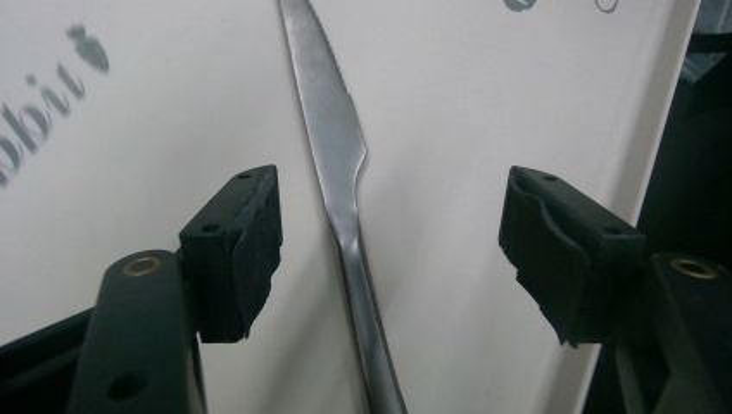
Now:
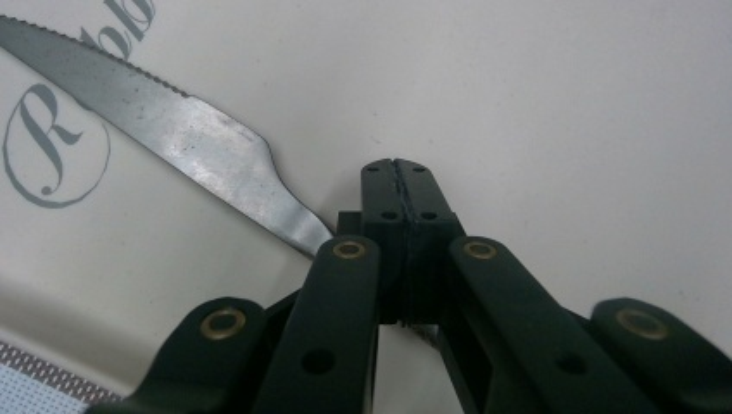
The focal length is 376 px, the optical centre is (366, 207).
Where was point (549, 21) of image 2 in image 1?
[407, 161]
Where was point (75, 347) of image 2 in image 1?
out of view
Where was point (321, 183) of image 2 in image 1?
hidden
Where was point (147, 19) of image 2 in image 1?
[45, 132]
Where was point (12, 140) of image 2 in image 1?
out of view
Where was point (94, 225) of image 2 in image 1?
out of view
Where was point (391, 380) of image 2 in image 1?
out of view
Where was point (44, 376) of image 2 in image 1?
out of view
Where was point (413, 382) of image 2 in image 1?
out of view
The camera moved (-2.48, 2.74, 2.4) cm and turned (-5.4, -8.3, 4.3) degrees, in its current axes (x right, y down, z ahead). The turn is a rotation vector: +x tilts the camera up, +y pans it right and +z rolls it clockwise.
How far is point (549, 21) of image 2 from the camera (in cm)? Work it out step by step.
In image 1: (407, 161)
Lens distortion: small
Without the rotation = (407, 161) rotated by (5.4, 8.3, -4.3) degrees = (459, 118)
Shift in y = 118 - 21 = 97 px
Pixels from centre = 118 - 207 = -89 px
Depth = (focal length * move down - pixels from centre * move ahead) / shift = (376 * 2.74 - (-89) * 2.4) / 97 = (1030.24 - (-213.6)) / 97 = 1243.84 / 97 = 12.8 cm
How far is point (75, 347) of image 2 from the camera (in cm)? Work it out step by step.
In image 1: out of view, so can't triangulate
Depth by eye: about 10.3 cm
